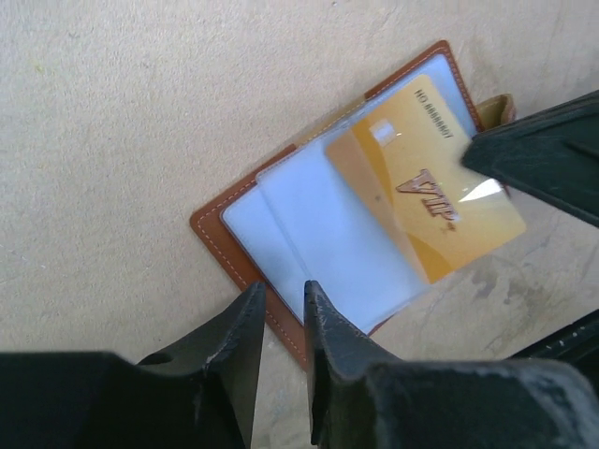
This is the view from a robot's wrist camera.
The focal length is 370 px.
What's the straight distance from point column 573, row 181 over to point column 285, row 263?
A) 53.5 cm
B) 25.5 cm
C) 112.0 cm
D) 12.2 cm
D) 12.2 cm

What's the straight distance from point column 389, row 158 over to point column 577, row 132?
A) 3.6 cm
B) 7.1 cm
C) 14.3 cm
B) 7.1 cm

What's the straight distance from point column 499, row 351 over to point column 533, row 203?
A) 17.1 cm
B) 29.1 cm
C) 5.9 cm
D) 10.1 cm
D) 10.1 cm

